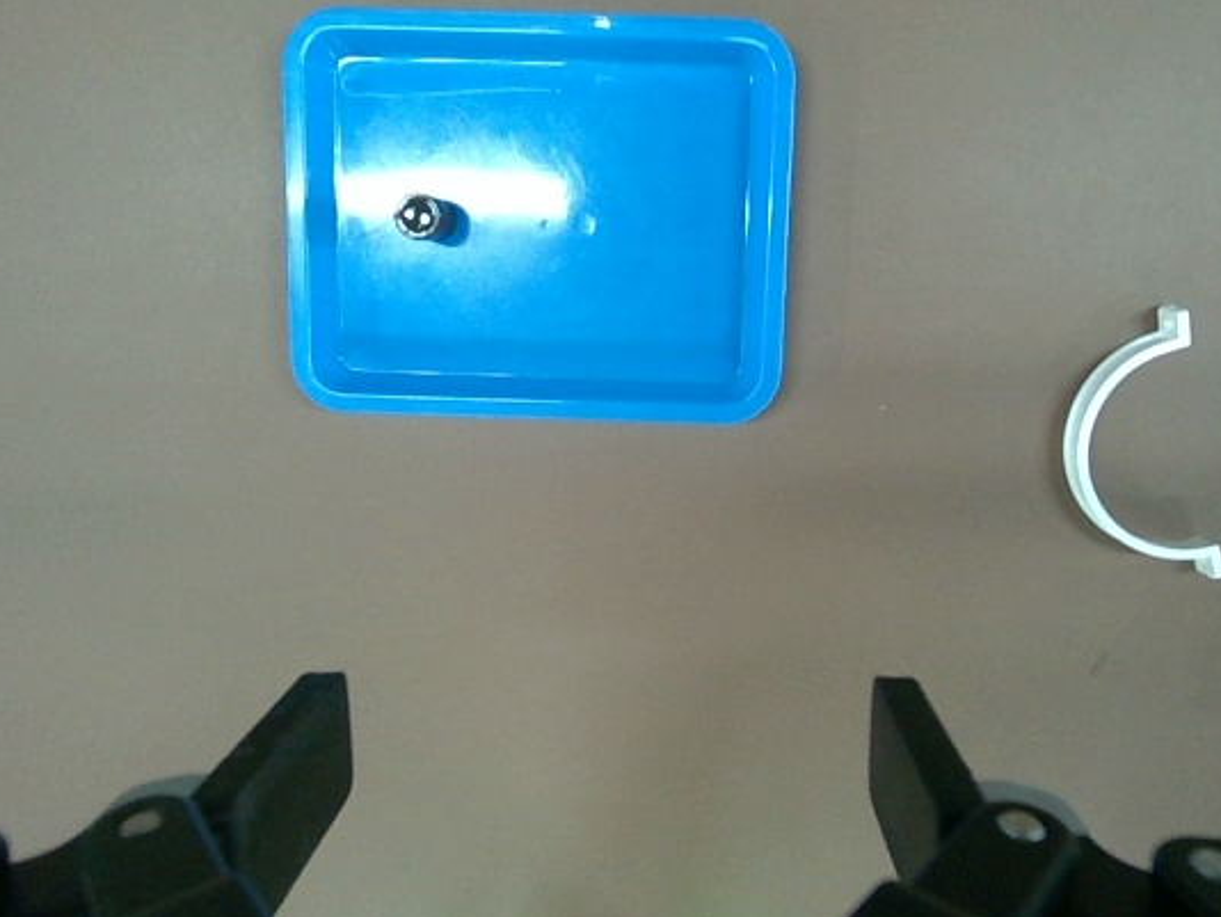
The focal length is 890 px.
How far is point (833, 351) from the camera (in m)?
0.63
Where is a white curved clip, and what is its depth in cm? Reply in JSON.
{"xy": [1174, 323], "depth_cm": 60.6}
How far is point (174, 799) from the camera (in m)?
0.11
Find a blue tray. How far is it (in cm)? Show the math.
Position in the image: (591, 163)
Endpoints: (289, 207), (787, 222)
Size in the image = sqrt((787 - 289)^2 + (222 - 207)^2) = 498 px
Actual size: about 33.1 cm
Depth = focal length * actual size / size in the image = 890 * 33.1 / 498 = 59.2 cm
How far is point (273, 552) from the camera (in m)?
0.65
